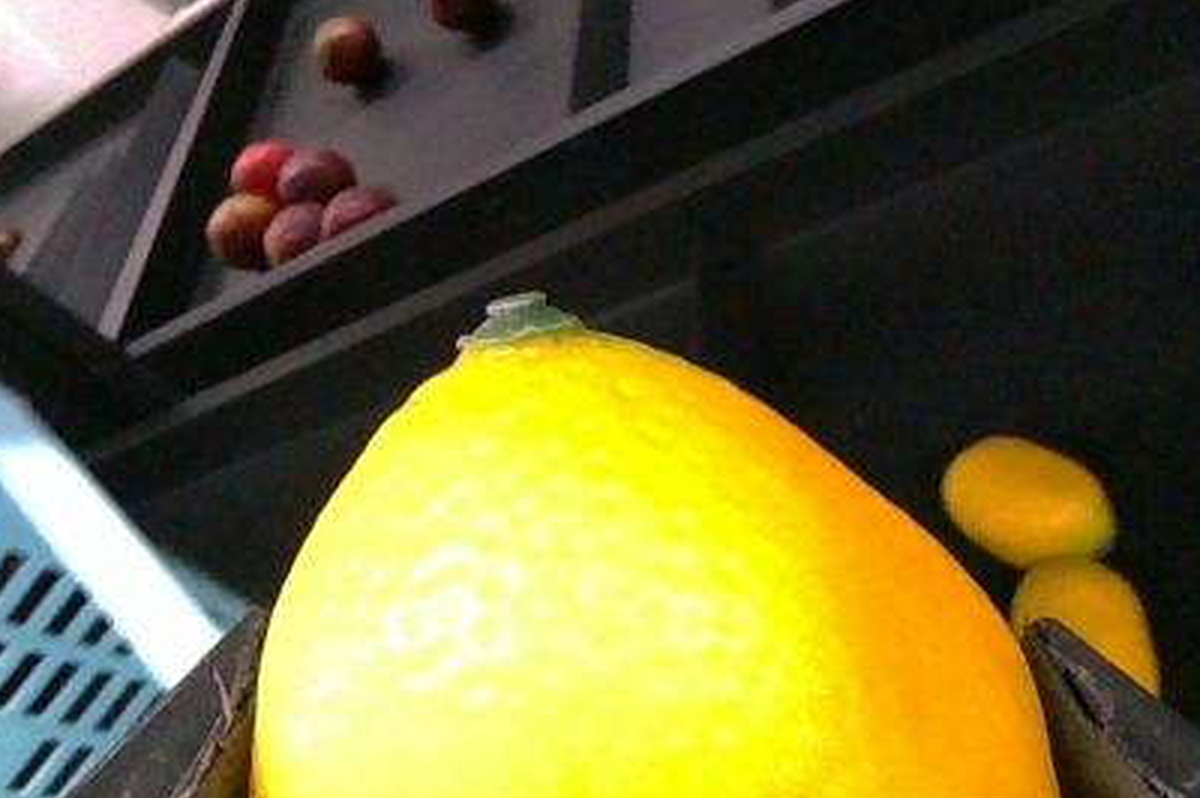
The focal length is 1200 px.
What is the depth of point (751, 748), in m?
0.069
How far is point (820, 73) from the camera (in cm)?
79.7
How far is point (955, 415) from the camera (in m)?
0.632
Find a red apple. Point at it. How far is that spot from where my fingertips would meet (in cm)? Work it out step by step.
Where the fingertips would meet: at (653, 660), depth ≈ 10.0 cm
Red apple: at (235, 229), depth ≈ 114.5 cm
Ahead = object depth − fingertip depth = 114.5 − 10.0 = 104.5 cm
Right of the fingertips ≈ -31.8 cm
Down from the fingertips ≈ -17.9 cm
Total distance = √(ahead² + right² + down²) = √(104.5² + (-31.8)² + (-17.9)²) = 110.7 cm
